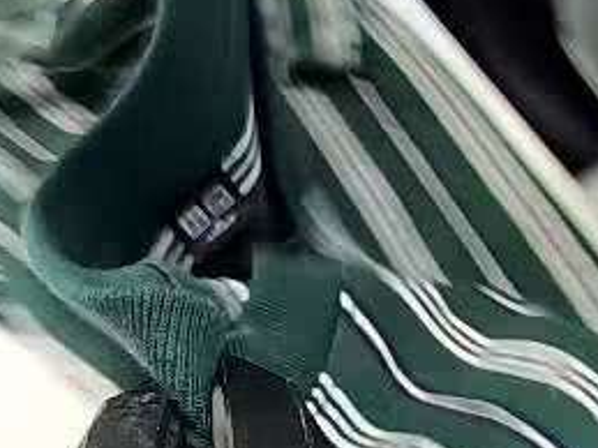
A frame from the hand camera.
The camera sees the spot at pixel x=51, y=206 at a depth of 122 millimeters.
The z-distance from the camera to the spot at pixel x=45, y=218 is 120 millimeters.
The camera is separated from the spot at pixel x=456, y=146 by 231 millimeters.
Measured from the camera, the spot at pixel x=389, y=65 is 245 millimeters away.
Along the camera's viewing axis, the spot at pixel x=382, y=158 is 231 millimeters out.
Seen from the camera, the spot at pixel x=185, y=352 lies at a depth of 86 millimeters.
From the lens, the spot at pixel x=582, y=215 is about 216 millimeters away.
